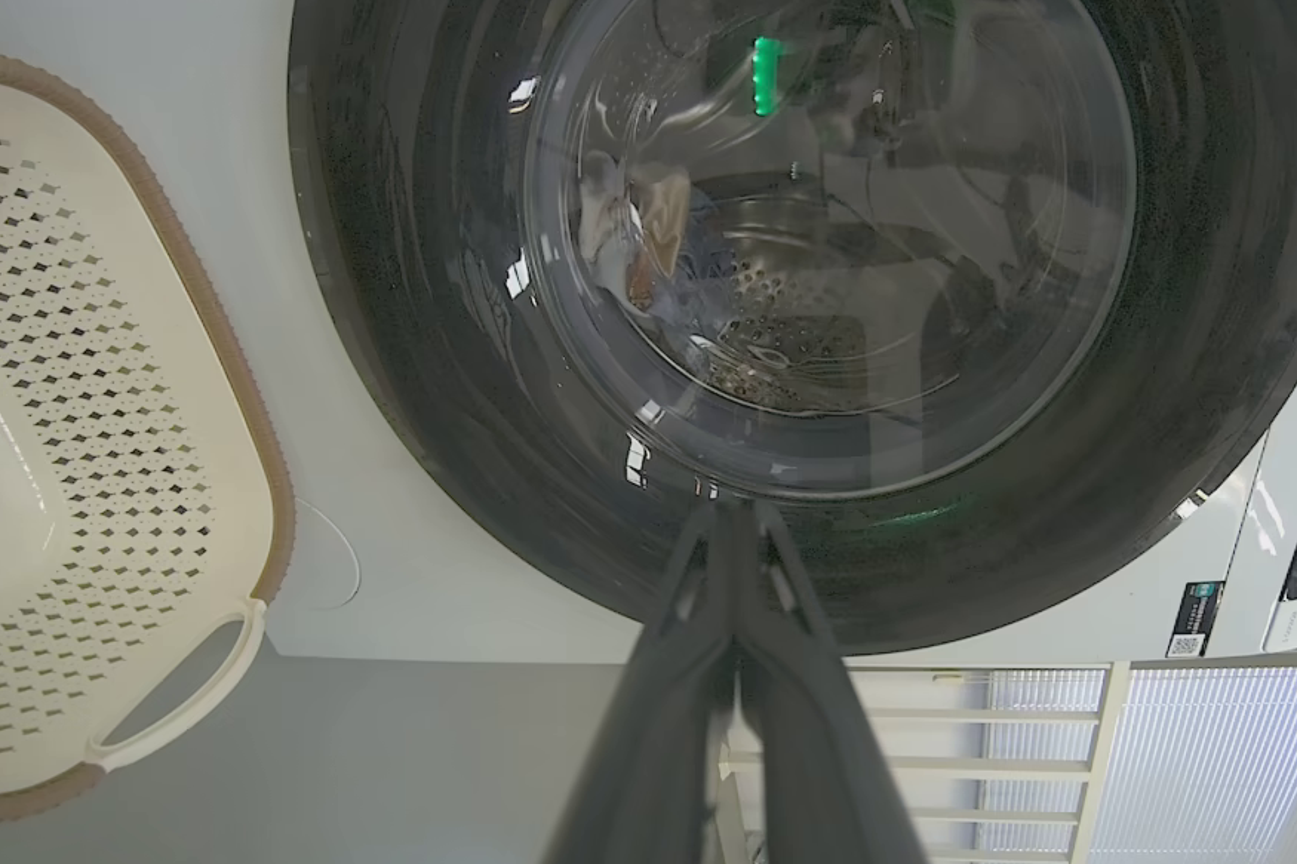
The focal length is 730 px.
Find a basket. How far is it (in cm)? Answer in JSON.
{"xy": [54, 510], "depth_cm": 41.0}
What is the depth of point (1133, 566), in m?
0.409
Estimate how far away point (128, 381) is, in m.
0.394
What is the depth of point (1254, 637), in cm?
43.2
